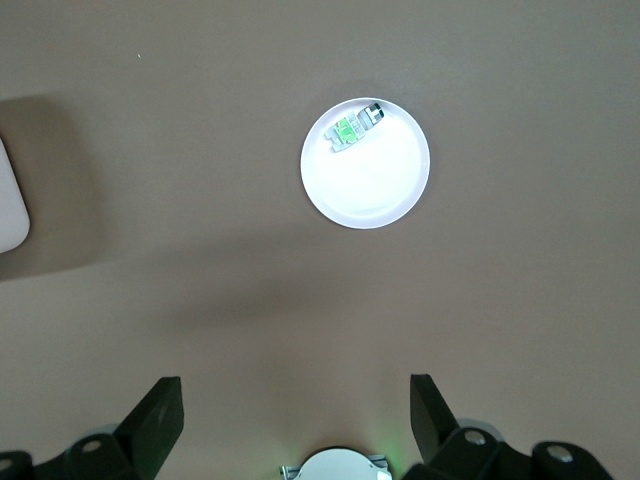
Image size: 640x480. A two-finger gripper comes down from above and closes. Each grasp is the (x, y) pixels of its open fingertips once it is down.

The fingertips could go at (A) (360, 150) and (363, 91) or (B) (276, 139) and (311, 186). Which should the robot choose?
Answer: A

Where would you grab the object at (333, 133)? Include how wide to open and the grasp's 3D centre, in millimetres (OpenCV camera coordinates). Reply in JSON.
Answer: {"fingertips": [[355, 152], [371, 93]], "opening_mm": 84, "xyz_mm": [58, -168, 549]}

